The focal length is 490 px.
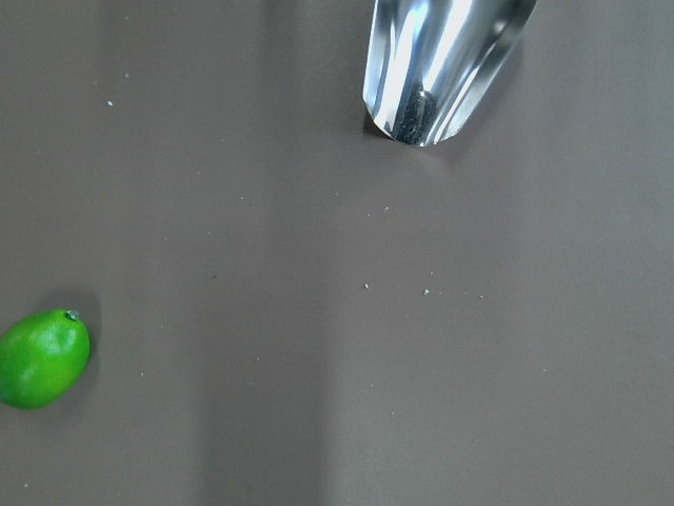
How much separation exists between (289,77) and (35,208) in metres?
0.208

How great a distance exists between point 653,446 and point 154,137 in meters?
0.403

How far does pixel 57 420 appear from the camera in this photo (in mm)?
349

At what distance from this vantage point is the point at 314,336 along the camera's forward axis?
0.339 meters

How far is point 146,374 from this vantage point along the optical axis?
13.62 inches

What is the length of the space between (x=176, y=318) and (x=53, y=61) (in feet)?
0.693

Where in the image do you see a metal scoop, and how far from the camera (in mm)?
(442, 62), 316 mm

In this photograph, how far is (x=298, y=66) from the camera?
34.6cm

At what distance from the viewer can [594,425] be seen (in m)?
0.325

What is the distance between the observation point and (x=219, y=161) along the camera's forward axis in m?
0.347

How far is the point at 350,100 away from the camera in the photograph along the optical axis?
34.2 centimetres

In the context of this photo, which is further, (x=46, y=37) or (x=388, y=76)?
(x=46, y=37)

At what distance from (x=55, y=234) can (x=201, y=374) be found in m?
0.148

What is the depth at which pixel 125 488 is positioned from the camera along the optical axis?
345mm

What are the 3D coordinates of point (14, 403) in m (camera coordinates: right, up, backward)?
(-0.205, -0.096, -0.307)

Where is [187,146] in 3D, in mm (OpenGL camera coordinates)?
(-108, 76, -349)

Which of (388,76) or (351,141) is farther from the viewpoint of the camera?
(351,141)
